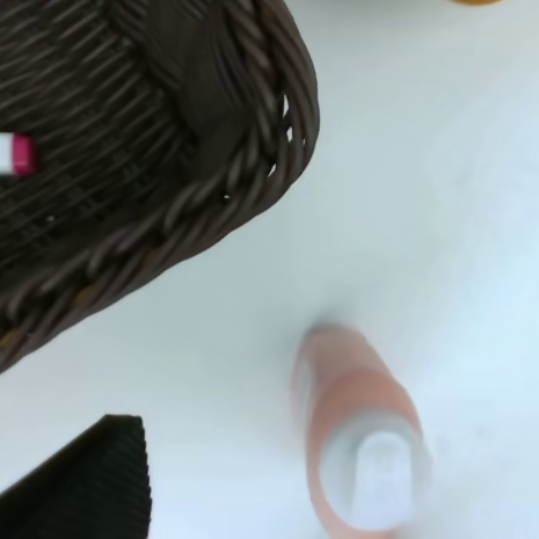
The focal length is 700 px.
- Approach-axis distance from fingertips to the white pink-tipped marker near (6, 153), please. I need it in centimetres. Use a full sentence.
- The remaining forward travel before the fingers are even with the white pink-tipped marker near (6, 153) is 13.4 centimetres.
- Exercise: find the lateral displacement from the fingertips to the white pink-tipped marker near (6, 153). I need it in centimetres. Use a full sentence.
- To line the gripper up with the white pink-tipped marker near (6, 153), it needs to move 12.0 centimetres to the left.
- Find the gripper-frame vertical offset from the pointing axis to the white pink-tipped marker near (6, 153). I need it in centimetres. Use a full sentence.
- According to the wrist camera, the white pink-tipped marker near (6, 153) sits relative to the claw's center line at 1.7 centimetres up.
